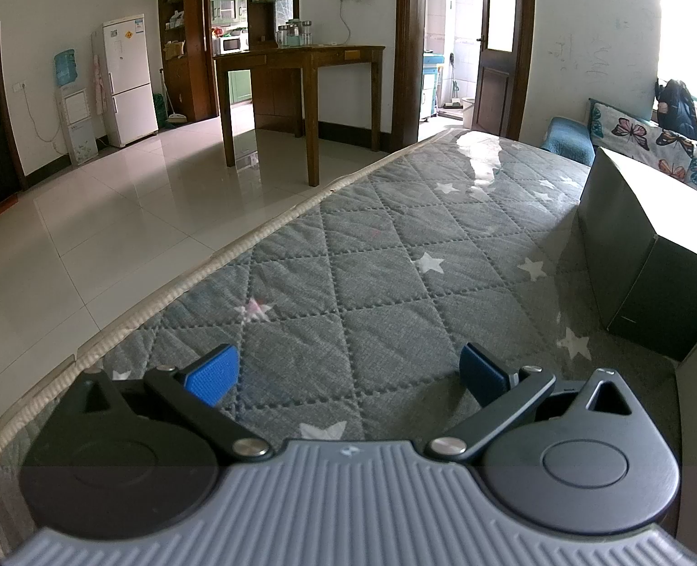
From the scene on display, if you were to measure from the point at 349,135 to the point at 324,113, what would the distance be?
0.29 m

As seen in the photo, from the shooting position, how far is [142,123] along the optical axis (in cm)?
284.9

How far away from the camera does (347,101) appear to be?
2261mm

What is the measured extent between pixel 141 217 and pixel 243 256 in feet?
6.05

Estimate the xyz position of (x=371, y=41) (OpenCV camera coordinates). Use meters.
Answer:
(0.158, -1.648, 1.880)

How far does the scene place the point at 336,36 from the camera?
1.97 meters

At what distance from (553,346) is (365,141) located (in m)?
2.49

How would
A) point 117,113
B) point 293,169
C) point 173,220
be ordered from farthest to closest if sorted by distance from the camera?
point 117,113 > point 293,169 > point 173,220

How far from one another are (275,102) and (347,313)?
118.98 inches

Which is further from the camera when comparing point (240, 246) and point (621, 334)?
point (240, 246)

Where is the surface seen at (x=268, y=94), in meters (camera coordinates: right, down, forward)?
(-0.716, -1.686, 2.646)

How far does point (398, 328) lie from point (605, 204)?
0.19 metres

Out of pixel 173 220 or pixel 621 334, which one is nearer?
pixel 621 334

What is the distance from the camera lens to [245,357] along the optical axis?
153 millimetres

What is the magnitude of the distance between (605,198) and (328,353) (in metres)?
0.23

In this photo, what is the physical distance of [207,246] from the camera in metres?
1.42

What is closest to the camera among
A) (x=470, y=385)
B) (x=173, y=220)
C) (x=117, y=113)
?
(x=470, y=385)

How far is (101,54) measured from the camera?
2177 millimetres

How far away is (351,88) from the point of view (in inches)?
85.66

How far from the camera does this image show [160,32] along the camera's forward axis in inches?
116.21

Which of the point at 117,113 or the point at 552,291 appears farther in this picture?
the point at 117,113

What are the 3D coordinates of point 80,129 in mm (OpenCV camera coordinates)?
(-2866, -1604, 2473)

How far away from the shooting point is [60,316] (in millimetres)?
1049
